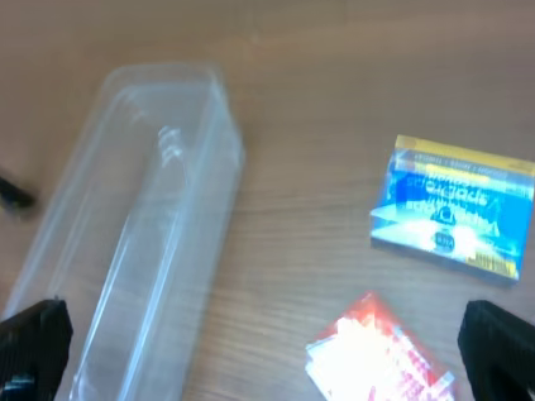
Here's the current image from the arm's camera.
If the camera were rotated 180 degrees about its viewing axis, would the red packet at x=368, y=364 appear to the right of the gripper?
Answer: no
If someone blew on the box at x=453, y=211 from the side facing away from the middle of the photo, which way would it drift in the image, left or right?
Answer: left
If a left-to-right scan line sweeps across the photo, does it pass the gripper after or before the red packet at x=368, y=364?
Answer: before
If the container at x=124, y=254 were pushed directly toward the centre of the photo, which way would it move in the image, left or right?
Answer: right
